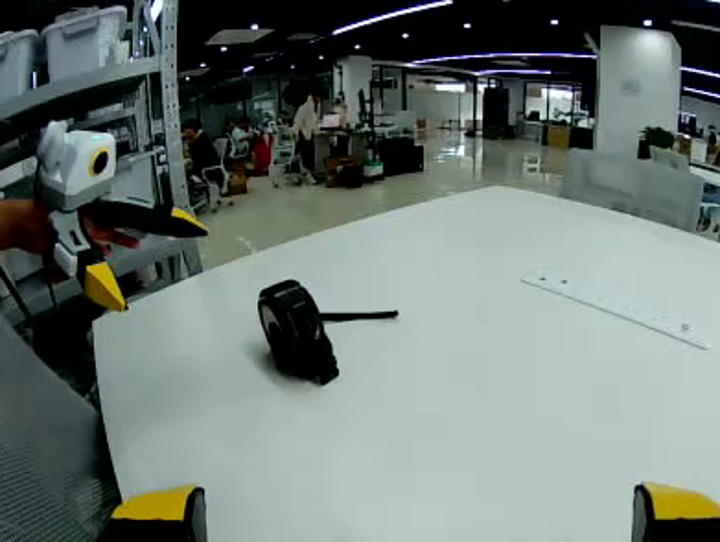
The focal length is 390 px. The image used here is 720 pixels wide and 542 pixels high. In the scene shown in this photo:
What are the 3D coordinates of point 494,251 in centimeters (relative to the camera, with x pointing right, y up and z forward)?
(24.6, 3.8, 68.5)

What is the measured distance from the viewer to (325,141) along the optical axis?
514.4 cm

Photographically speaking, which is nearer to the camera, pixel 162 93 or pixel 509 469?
pixel 509 469

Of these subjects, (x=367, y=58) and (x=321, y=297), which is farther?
(x=367, y=58)

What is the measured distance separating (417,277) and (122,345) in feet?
1.53

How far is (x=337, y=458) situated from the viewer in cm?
29.1

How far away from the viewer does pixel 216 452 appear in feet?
1.00

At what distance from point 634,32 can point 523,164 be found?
2.61 meters

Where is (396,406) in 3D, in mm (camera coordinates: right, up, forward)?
(32, -125, 344)

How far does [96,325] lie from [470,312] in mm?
609

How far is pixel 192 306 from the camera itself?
1.896 feet

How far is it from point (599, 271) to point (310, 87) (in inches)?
235.51

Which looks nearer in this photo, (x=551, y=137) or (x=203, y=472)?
(x=203, y=472)

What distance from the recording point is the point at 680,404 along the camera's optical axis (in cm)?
27.4

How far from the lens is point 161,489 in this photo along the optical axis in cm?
26.3

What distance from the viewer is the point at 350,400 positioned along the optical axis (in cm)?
35.7

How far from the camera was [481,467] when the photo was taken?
26.4 centimetres
